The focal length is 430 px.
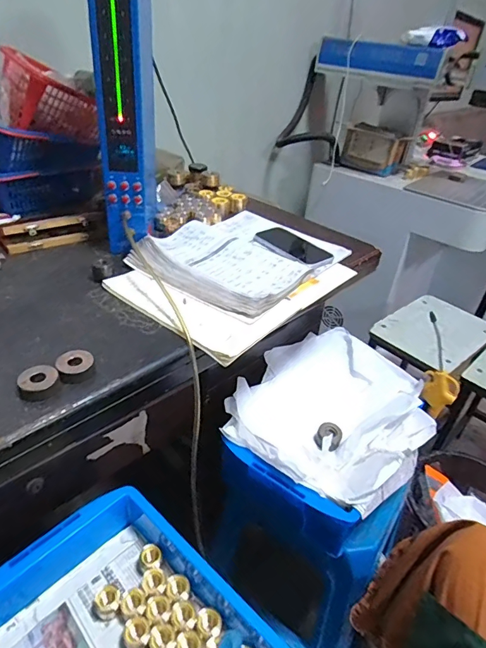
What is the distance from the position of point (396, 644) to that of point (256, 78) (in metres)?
1.36

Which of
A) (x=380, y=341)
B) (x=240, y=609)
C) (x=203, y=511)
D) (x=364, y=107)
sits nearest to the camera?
(x=240, y=609)

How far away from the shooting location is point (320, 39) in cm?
131.9

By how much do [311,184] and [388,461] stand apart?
107.5 centimetres

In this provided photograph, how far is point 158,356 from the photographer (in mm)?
522

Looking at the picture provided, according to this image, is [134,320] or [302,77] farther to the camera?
[302,77]

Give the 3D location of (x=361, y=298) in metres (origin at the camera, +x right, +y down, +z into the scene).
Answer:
(0.433, -0.092, 1.557)

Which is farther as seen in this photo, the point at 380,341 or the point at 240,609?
the point at 380,341

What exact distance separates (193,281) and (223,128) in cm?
76.9

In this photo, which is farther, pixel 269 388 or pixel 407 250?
pixel 407 250

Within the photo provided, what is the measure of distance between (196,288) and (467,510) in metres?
0.81

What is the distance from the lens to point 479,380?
102.1 cm

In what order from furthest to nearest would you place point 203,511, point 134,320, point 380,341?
point 380,341, point 203,511, point 134,320

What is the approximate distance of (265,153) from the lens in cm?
141.5

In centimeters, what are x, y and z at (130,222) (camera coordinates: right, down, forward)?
(-18.6, -16.7, 70.3)

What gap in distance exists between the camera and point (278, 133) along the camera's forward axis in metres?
1.39

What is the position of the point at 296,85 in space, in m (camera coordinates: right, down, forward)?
(0.173, -0.770, 1.371)

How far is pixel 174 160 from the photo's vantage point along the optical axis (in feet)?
3.41

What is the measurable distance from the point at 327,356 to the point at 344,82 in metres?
0.96

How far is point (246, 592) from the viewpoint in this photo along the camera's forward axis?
85.2 centimetres

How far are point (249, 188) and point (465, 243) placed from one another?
0.67 meters

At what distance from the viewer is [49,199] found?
2.822 ft

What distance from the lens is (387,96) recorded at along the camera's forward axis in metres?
1.33
